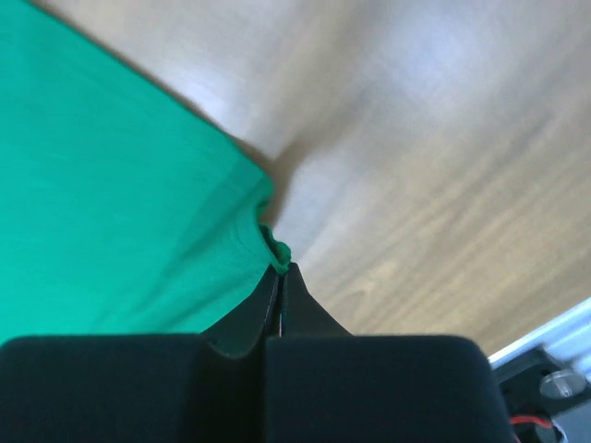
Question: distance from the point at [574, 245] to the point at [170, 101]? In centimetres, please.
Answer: Roughly 23.1 centimetres in a straight line.

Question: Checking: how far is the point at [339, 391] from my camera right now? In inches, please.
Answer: Roughly 1.2 inches from the viewpoint.

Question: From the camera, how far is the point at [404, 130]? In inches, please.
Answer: Close to 6.8 inches.

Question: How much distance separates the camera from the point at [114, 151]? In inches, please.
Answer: The depth is 7.3 inches.

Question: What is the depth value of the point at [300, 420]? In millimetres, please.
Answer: Estimated at 29 millimetres.

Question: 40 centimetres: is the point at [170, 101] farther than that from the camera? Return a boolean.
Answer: False

